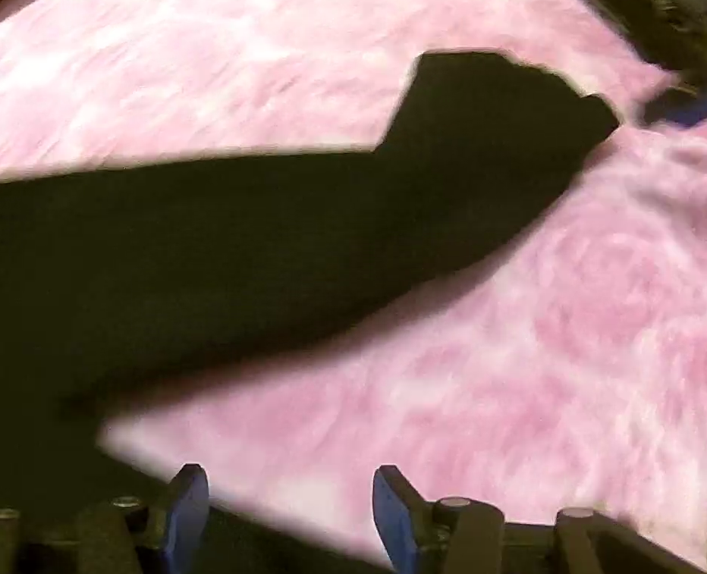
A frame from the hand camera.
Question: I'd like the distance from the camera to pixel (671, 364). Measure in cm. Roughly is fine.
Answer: Pixel (671, 364) sits about 25 centimeters away.

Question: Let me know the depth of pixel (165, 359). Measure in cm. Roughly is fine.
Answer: Estimated at 24 centimeters.

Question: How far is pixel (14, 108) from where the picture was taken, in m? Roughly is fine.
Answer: Depth: 0.38 meters.

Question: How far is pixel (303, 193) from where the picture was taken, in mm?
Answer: About 289 millimeters from the camera.

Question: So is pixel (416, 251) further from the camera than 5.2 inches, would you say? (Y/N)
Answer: Y

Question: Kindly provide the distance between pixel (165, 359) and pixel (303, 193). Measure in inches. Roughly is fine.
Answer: I get 4 inches.

